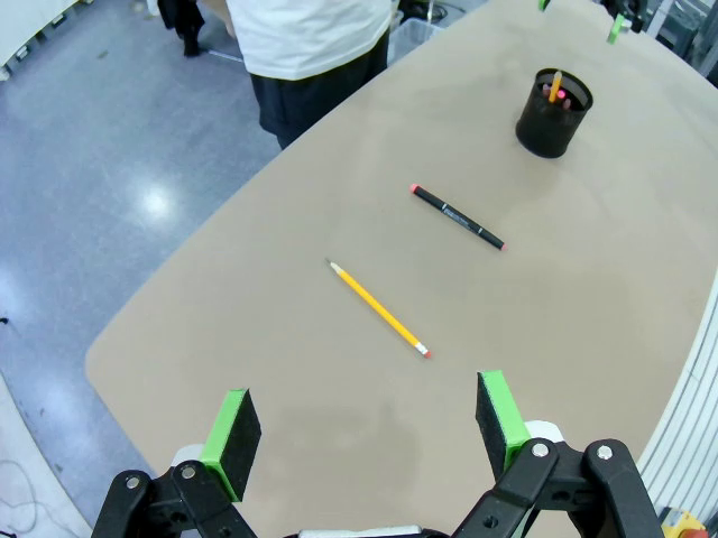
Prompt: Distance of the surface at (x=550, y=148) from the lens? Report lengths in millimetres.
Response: 496 millimetres.

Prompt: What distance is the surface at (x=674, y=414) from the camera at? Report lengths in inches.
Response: 19.8 inches.

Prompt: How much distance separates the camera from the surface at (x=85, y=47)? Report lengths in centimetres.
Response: 213.7 centimetres.

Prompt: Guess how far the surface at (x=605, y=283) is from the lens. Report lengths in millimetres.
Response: 449 millimetres.

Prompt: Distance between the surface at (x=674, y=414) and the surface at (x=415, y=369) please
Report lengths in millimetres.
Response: 487 millimetres.

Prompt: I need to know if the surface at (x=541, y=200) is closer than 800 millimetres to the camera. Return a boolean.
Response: True

